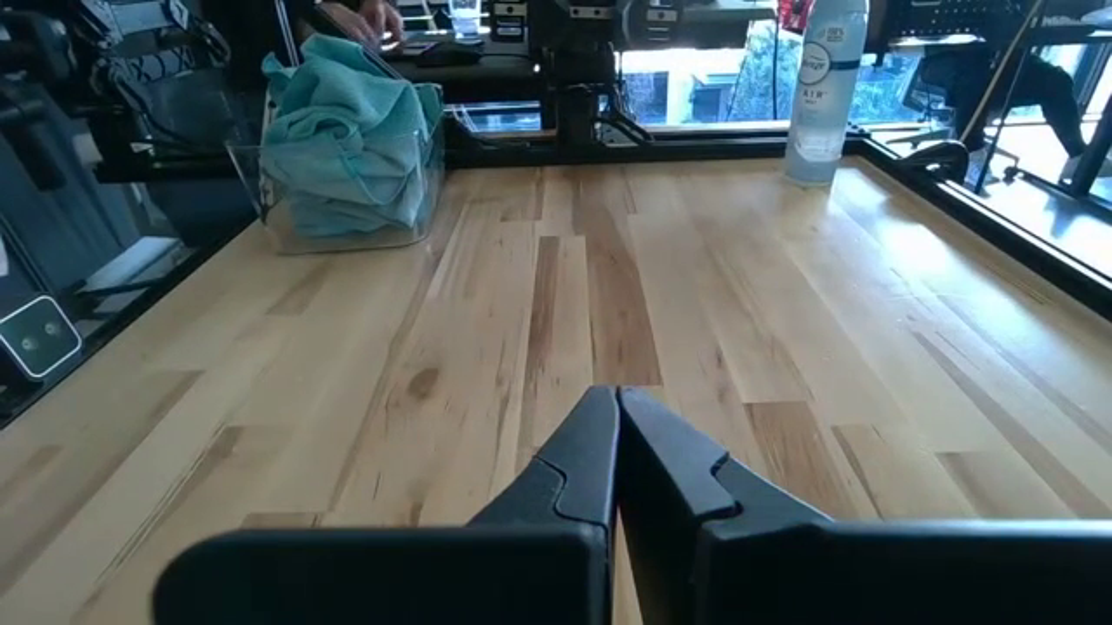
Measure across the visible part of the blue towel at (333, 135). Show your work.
Real size ≈ 13.5 cm
Edge pixels: (265, 134), (430, 137)
Size in the image = √((430 - 265)² + (137 - 134)²) = 165 px
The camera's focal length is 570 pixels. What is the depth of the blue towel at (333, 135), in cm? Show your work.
Distance from the camera = focal length · real size / size in the image = 570 · 13.5 / 165 = 46.6 cm
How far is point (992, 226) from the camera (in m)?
0.504
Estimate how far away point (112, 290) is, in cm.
44.6
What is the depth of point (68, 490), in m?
0.297
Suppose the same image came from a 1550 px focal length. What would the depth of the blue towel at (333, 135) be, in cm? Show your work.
Distance from the camera = focal length · real size / size in the image = 1550 · 13.5 / 165 = 126.8 cm
